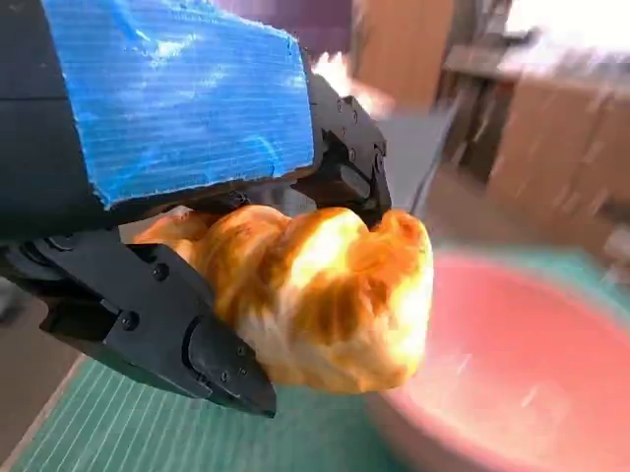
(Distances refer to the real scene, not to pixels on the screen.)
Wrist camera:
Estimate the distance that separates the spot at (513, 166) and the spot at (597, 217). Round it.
67 centimetres
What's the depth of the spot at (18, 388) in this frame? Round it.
28 centimetres
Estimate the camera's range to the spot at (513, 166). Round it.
237 centimetres
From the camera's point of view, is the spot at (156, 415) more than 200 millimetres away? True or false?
True
